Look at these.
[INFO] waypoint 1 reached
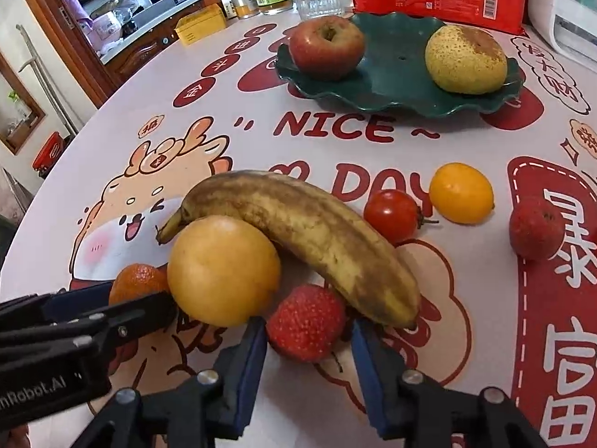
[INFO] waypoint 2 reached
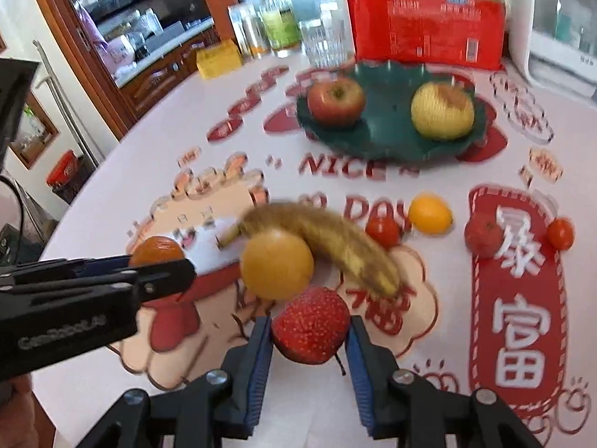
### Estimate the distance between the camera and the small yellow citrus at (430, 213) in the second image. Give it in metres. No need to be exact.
roughly 0.20 meters

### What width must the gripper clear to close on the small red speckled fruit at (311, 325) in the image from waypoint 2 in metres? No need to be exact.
roughly 0.03 meters

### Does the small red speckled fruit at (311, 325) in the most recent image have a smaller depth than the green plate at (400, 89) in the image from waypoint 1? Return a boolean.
true

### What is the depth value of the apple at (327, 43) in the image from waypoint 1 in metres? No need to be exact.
roughly 0.18 meters

